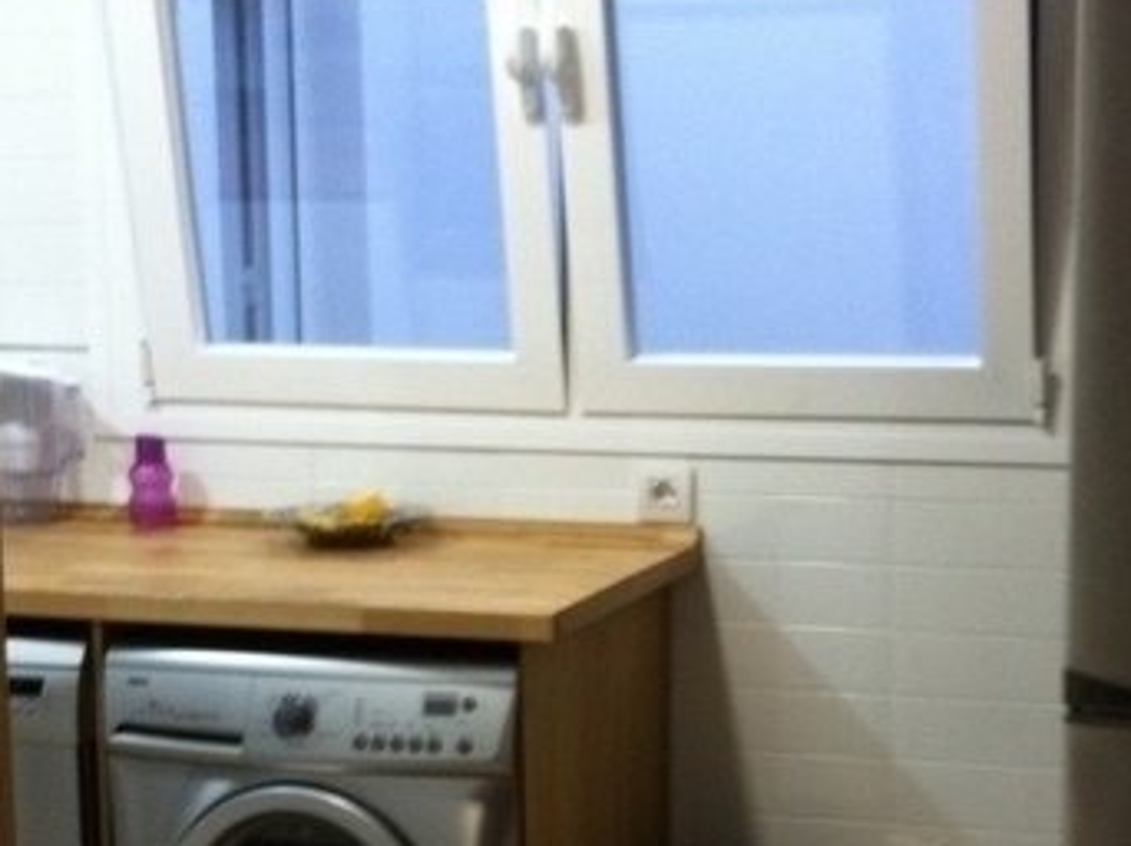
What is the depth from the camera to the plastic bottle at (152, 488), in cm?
392.9
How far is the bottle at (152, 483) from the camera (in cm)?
392.9
